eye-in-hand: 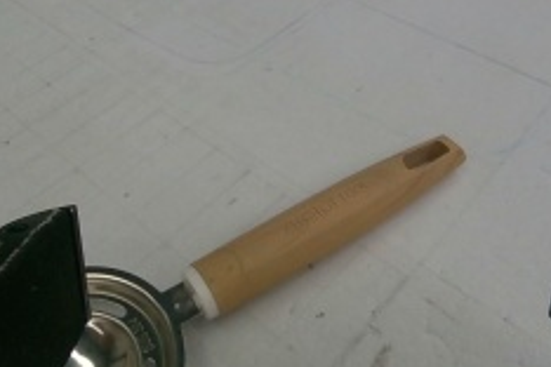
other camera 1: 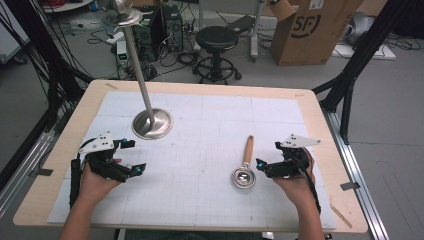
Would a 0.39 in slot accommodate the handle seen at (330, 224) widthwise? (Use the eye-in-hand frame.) no
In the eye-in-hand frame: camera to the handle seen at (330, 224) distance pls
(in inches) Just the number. 7.1
